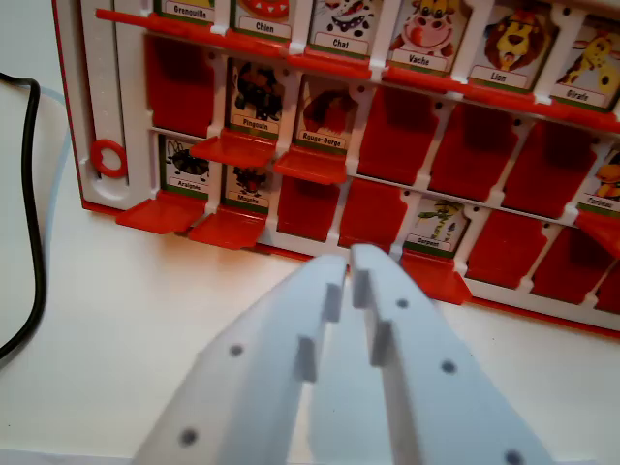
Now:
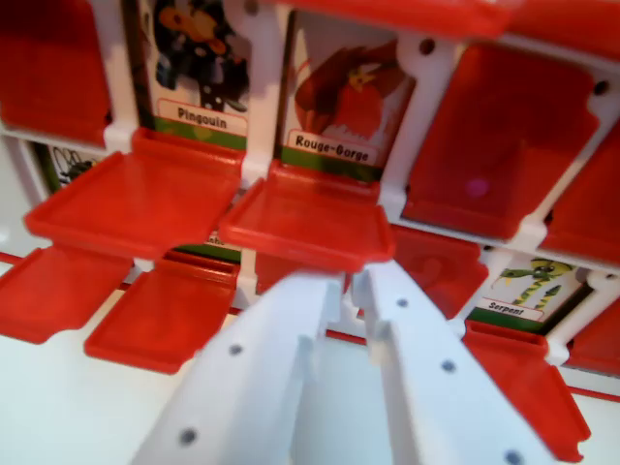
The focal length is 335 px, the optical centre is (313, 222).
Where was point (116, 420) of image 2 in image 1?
[180, 320]
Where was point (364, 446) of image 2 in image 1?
[343, 337]
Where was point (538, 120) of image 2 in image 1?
[412, 120]
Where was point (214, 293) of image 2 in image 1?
[253, 226]
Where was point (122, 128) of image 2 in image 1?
[216, 126]
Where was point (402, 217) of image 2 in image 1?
[358, 172]
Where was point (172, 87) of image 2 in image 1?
[242, 108]
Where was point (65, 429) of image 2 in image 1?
[144, 327]
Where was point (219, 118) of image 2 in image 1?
[264, 124]
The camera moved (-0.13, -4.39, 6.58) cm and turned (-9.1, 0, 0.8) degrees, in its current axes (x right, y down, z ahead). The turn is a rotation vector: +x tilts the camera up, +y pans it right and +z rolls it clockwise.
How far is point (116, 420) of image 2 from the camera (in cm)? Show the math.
Same point in image 1: (180, 320)
Lens distortion: small
Corrected for the turn = (180, 320) rotated by (9.1, 0, -0.8) degrees = (185, 266)
Shift in y = 266 - 420 = -154 px
Pixels from centre = 266 - 222 = 44 px
Depth = (focal length * move down - pixels from centre * move ahead) / shift = (335 * (-4.39) - 44 * 6.58) / (-154) = (-1470.65 - 289.52) / (-154) = -1760.17 / (-154) = 11.4 cm
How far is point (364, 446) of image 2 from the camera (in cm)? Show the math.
Same point in image 1: (343, 337)
Lens distortion: small
Corrected for the turn = (343, 337) rotated by (9.1, 0, -0.8) degrees = (343, 280)
Shift in y = 280 - 446 = -166 px
Pixels from centre = 280 - 222 = 58 px
Depth = (focal length * move down - pixels from centre * move ahead) / shift = (335 * (-4.39) - 58 * 6.58) / (-166) = (-1470.65 - 381.64) / (-166) = -1852.29 / (-166) = 11.2 cm
